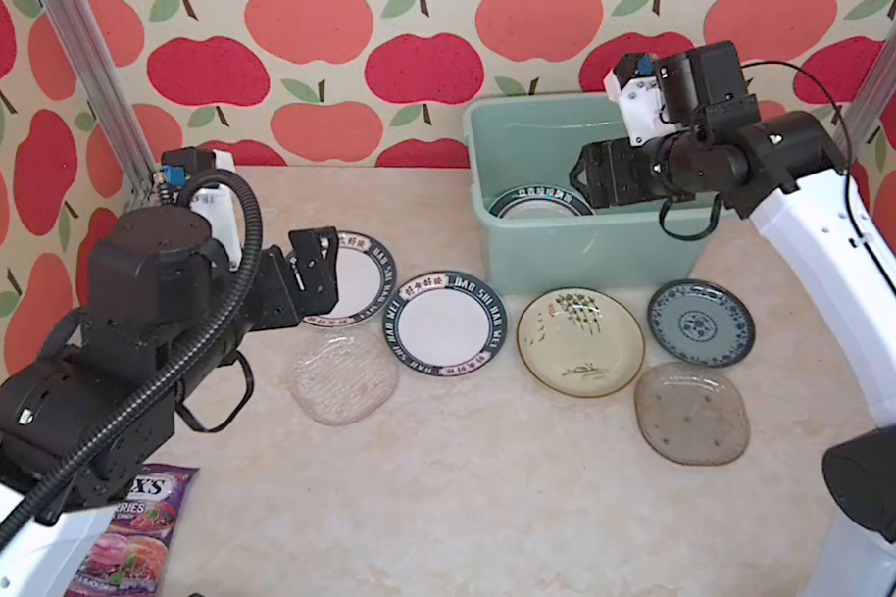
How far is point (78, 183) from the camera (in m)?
1.072
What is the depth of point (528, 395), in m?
0.968
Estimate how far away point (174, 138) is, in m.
1.240
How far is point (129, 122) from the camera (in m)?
1.181
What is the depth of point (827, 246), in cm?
50.9
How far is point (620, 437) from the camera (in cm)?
93.0
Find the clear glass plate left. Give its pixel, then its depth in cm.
(352, 373), 99.1 cm
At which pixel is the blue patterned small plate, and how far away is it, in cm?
(698, 320), 104.2 cm
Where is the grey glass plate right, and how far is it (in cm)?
(686, 411), 95.5 cm
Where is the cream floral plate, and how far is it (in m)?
(583, 343), 1.016 m
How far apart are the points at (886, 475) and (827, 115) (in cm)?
85.5
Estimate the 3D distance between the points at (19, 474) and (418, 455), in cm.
58.9
